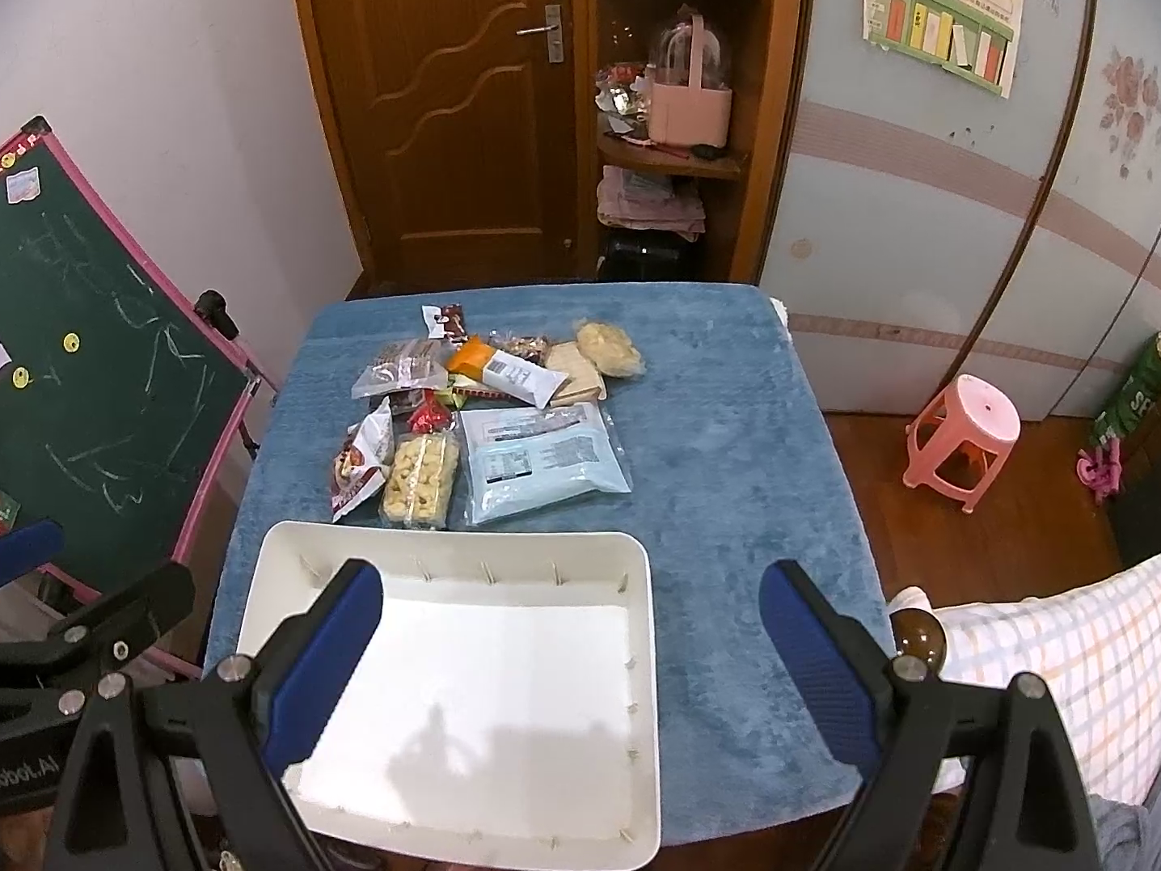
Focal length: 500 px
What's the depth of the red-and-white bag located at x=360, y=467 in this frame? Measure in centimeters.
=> 44.0 cm
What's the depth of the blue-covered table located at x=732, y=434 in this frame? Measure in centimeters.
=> 51.6 cm
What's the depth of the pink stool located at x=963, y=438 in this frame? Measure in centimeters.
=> 101.6 cm
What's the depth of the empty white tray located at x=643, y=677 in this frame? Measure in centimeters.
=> 31.5 cm
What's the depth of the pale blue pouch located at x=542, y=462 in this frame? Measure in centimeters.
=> 46.6 cm
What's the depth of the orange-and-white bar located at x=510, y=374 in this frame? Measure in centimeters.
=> 52.1 cm
